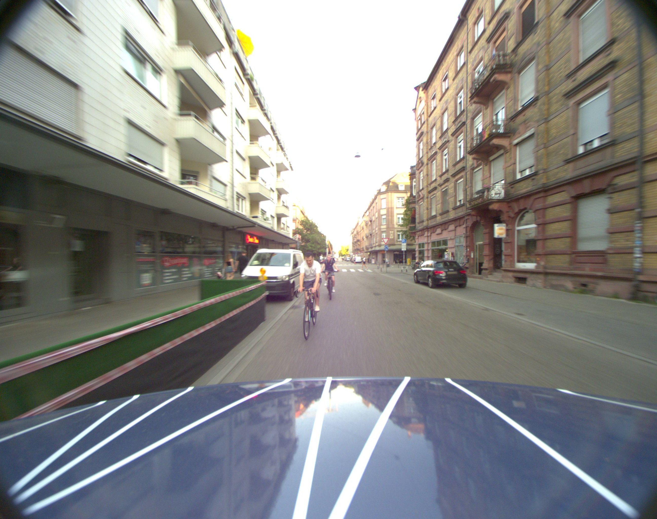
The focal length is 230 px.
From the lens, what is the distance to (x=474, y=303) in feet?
27.2

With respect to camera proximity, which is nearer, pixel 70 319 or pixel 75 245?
pixel 70 319

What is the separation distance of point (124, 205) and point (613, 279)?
648 inches

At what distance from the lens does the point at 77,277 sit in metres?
7.29

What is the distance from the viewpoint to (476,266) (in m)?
15.9

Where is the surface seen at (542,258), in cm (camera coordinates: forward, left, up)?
(1048, -965, 15)

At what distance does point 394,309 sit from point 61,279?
9.10 meters

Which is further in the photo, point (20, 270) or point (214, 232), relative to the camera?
point (214, 232)

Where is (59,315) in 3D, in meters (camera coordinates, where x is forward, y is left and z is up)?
(5.78, 6.77, -1.34)

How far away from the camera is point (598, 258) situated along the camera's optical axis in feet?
27.6

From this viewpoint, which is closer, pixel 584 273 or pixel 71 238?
pixel 71 238

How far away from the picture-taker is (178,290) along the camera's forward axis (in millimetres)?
10193

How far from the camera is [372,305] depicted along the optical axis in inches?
318

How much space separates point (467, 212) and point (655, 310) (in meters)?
10.9

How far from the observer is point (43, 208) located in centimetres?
551

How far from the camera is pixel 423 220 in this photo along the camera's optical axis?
82.1 ft

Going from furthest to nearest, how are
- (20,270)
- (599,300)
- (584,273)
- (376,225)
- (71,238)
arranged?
1. (376,225)
2. (584,273)
3. (599,300)
4. (71,238)
5. (20,270)

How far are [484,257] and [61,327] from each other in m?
20.2

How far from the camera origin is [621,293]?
7.59 meters

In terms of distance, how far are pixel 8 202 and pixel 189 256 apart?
6.50 m

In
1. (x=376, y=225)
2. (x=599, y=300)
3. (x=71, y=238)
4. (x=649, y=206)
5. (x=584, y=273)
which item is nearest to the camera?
(x=71, y=238)

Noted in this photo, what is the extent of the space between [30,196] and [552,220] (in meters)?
17.2

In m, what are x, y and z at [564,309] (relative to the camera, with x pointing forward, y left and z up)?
(7.08, -7.20, -1.44)
